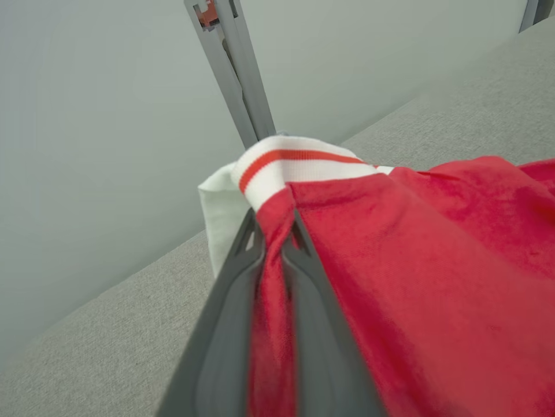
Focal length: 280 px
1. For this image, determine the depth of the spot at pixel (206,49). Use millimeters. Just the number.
411
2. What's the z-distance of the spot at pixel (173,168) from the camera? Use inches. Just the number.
19.4
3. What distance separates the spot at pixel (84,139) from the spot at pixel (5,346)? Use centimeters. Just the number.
47.5
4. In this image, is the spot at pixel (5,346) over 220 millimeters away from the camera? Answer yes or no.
yes
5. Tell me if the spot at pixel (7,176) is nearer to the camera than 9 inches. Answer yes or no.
no
